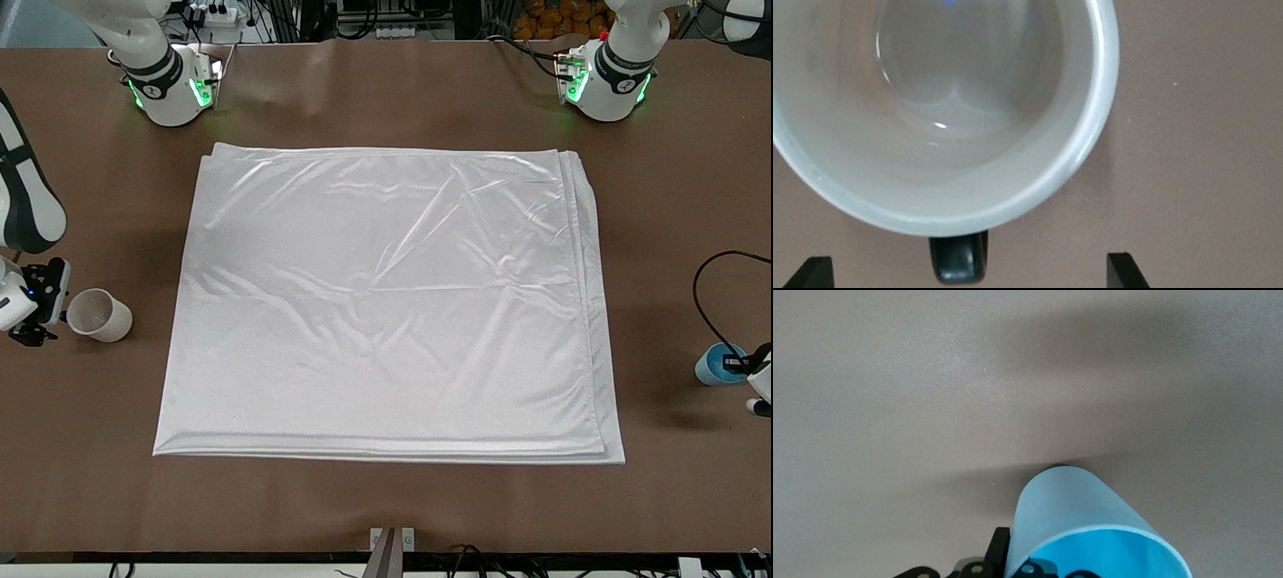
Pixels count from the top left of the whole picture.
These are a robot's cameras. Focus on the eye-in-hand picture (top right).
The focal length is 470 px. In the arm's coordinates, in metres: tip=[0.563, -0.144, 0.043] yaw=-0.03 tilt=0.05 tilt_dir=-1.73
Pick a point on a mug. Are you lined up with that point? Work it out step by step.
Mug: at (930, 48)
Where the gripper would land: (971, 260)
Error right in the picture ≈ -0.019 m
Error up in the picture ≈ 0.071 m
Picture right, in the arm's axes = (cos(yaw), sin(yaw)) = (cos(-0.03), sin(-0.03)) = (1.000, -0.030)
Picture up, in the arm's axes = (-sin(yaw), cos(yaw)) = (0.030, 1.000)
Move = error right × picture right + error up × picture up = -0.019 × (1.000, -0.030) + 0.071 × (0.030, 1.000) = (-0.017, 0.072) m
New position = tip + move = (0.563, -0.144) + (-0.017, 0.072) = (0.546, -0.072) m
Length of the move = √((-0.017)² + 0.072²) = 0.074 m
Lined up (within 0.02 m)? 0.074 ≥ 0.02, so no
